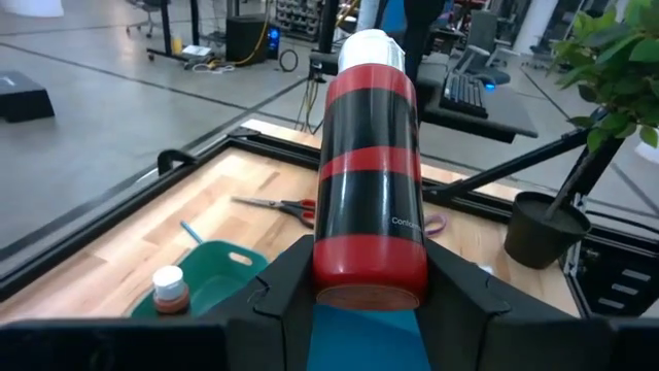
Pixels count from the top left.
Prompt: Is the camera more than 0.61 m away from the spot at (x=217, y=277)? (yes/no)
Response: no

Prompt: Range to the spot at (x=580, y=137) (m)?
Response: 0.563 m

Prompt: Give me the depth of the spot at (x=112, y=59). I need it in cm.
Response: 394.1 cm

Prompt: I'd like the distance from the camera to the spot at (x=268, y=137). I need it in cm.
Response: 82.8 cm

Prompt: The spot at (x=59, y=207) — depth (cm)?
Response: 177.8 cm

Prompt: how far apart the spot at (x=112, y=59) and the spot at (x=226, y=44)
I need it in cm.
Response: 134.2 cm

